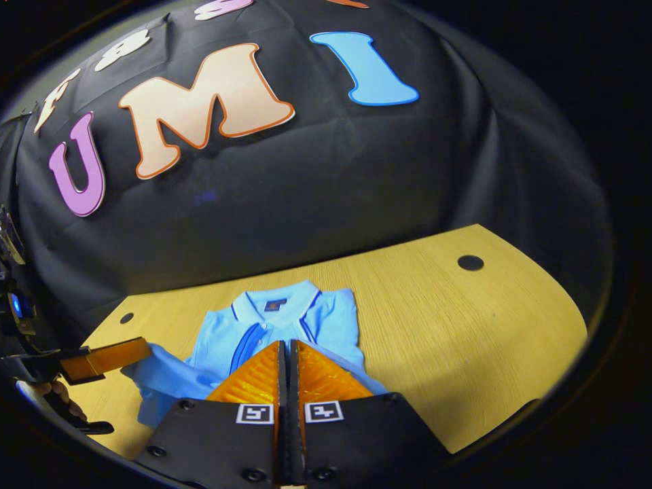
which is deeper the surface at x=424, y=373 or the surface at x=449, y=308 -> The surface at x=449, y=308.
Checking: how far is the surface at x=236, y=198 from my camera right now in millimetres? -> 389 mm.
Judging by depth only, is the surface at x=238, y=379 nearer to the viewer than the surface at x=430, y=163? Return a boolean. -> True
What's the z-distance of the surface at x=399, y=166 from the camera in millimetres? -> 411 mm.
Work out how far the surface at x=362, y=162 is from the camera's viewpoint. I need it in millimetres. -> 397 mm.
